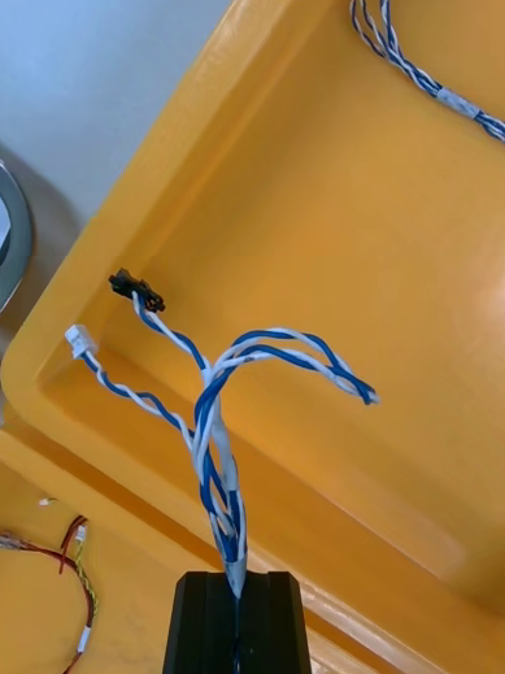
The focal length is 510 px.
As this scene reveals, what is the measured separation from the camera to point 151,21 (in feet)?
0.733

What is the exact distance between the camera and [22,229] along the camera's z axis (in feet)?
0.757

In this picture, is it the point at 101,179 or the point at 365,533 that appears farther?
the point at 365,533

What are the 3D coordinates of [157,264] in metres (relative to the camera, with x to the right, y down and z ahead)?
(-0.048, -0.037, 0.259)

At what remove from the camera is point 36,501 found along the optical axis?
31.1 cm

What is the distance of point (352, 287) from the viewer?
0.256m

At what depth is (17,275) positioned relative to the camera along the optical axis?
23.5 cm

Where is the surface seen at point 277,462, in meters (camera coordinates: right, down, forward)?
(0.014, 0.071, 0.291)

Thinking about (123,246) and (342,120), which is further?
(342,120)

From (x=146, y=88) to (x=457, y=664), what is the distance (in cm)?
32.2

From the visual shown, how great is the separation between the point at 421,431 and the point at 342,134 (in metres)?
0.159

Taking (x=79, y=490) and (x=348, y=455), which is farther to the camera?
(x=348, y=455)

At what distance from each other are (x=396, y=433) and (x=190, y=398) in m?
0.114

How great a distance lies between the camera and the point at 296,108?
0.230m

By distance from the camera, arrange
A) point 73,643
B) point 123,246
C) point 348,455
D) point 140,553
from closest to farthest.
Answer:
point 123,246
point 348,455
point 140,553
point 73,643

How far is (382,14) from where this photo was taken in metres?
0.206

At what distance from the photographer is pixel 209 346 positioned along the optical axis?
0.271m

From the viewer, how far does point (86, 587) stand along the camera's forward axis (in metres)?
0.330

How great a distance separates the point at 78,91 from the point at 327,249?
13.9cm

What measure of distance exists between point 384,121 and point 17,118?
0.172 metres

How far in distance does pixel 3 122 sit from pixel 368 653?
12.54 inches

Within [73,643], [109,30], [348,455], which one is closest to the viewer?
[109,30]

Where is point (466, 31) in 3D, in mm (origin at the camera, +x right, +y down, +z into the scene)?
(90, -128, 216)
